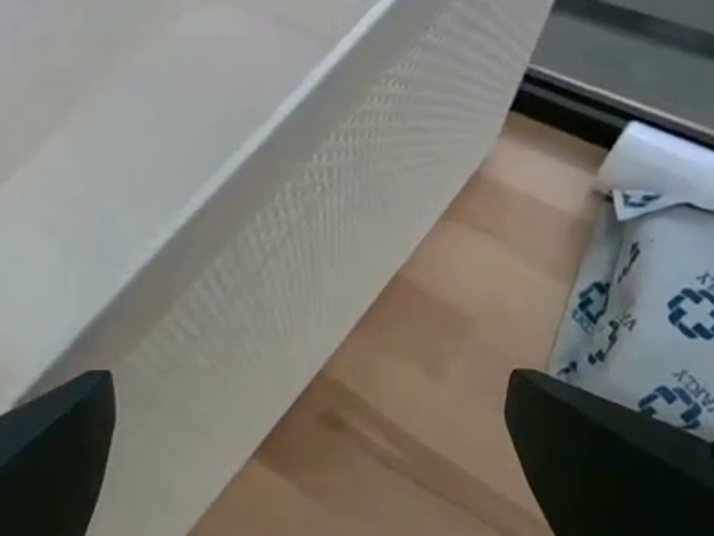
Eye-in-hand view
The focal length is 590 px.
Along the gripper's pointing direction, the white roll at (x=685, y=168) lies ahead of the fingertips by 21 cm.
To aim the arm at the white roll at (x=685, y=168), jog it 20 cm right and 2 cm up.
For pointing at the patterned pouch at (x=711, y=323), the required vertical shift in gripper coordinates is down.
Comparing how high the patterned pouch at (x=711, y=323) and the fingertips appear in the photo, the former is higher.
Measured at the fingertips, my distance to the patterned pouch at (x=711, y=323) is 24 cm.
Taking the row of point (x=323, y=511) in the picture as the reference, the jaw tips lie above it.
